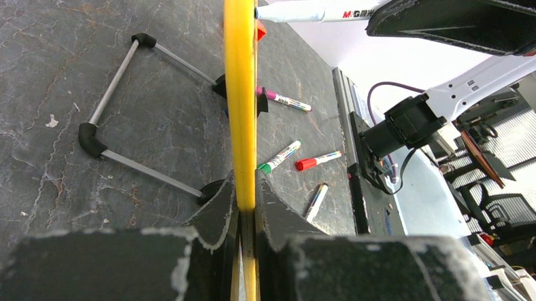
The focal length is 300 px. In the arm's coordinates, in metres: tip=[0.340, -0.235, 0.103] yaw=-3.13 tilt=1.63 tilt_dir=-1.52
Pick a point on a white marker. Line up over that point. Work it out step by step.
White marker: pixel (328, 9)
Going straight down, the gripper lands at: (163, 241)
Error right in the image ≈ -0.016 m (as if seen from straight overhead; perspective puts the point's pixel right of the landing spot)
Error up in the image ≈ 0.035 m
Image right, in the arm's axes = (cos(yaw), sin(yaw)) = (cos(-3.13), sin(-3.13)) = (-1.000, -0.012)
Image up, in the arm's axes = (-sin(yaw), cos(yaw)) = (0.012, -1.000)
Move = error right × image right + error up × image up = -0.016 × (-1.000, -0.012) + 0.035 × (0.012, -1.000) = (0.016, -0.035) m
Goal = tip + move = (0.340, -0.235) + (0.016, -0.035) = (0.356, -0.270) m
Length of the move = √(0.016² + (-0.035)²) = 0.038 m
Lined up before moving (within 0.02 m)? 0.038 ≥ 0.02, so no
